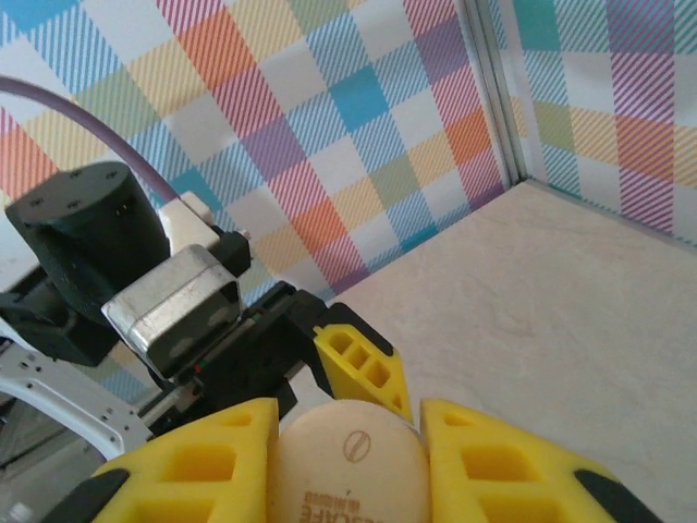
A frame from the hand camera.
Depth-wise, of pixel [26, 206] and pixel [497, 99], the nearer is pixel [26, 206].
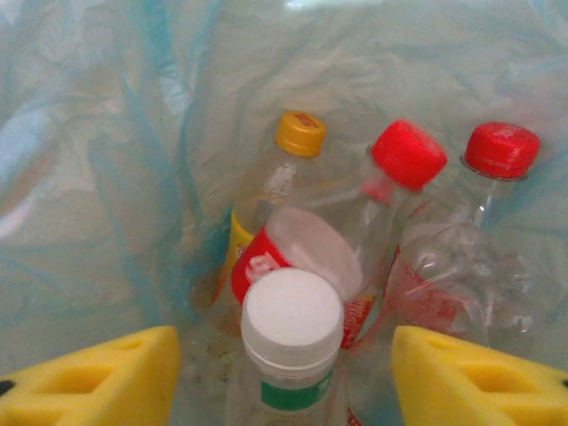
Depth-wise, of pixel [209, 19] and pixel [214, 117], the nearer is pixel [209, 19].
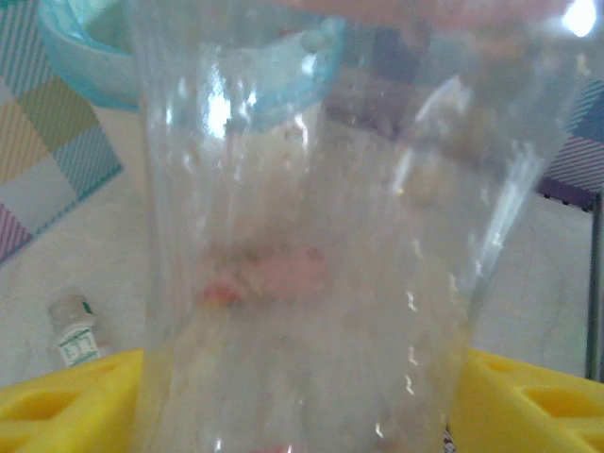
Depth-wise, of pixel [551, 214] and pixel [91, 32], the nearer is pixel [91, 32].
